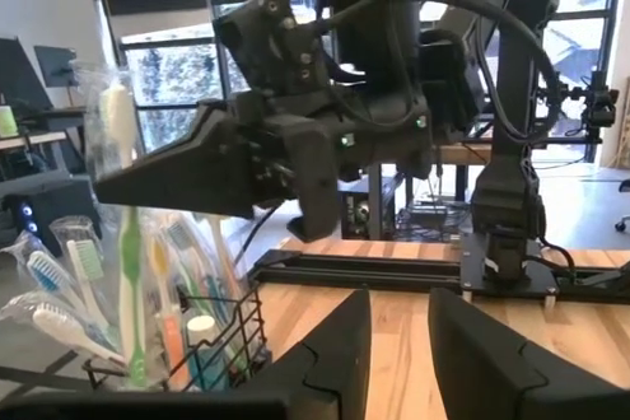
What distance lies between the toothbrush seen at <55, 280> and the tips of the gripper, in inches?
Around 11.0 in, I'd say.
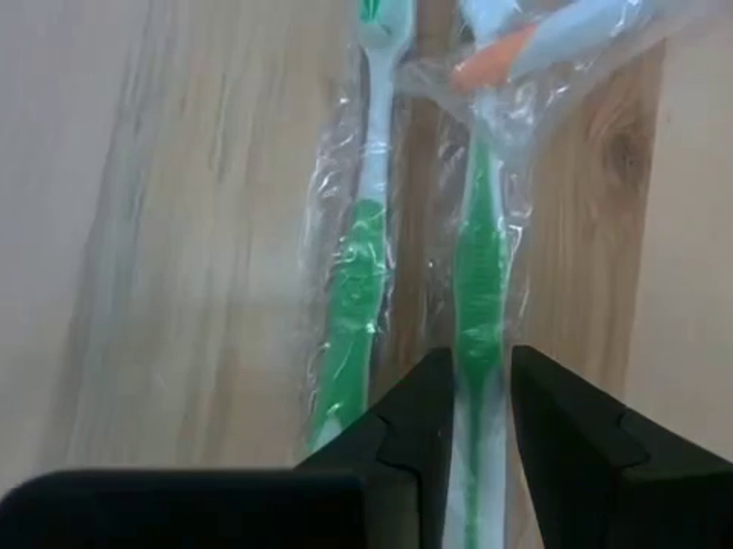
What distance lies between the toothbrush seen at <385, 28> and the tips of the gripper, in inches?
Around 3.3 in, I'd say.
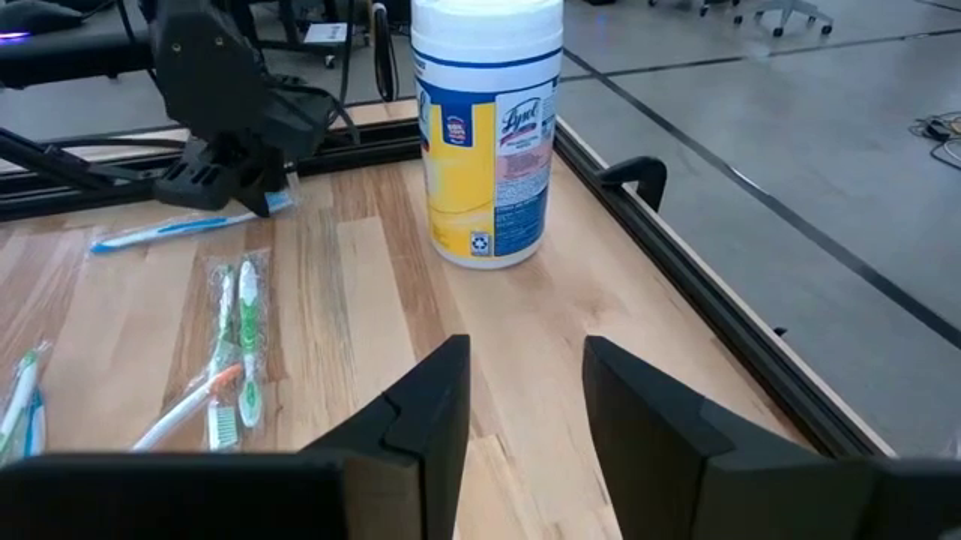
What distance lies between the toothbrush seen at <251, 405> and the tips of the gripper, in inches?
Around 11.1 in, I'd say.
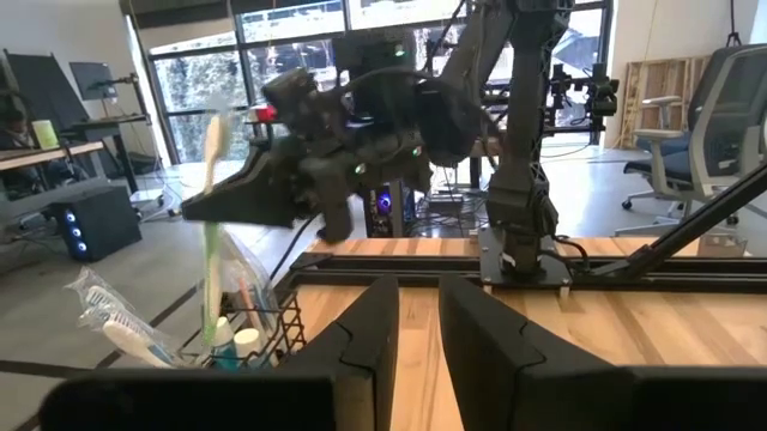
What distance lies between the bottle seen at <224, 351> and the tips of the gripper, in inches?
Around 12.4 in, I'd say.
